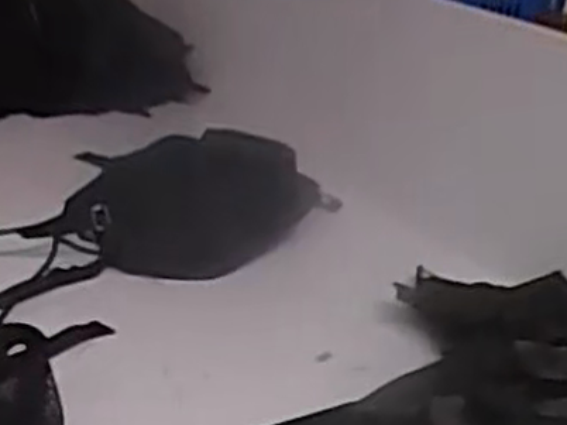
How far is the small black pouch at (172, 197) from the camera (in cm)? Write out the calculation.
Endpoints: (43, 230), (320, 186)
Real size ≈ 29.3 cm
Size in pixels = √((320 − 43)² + (230 − 186)²) = 280 px
Focal length ≈ 1030 px
Depth = focal length × real size ÷ size in pixels = 1030 × 29.3 ÷ 280 = 107.8 cm
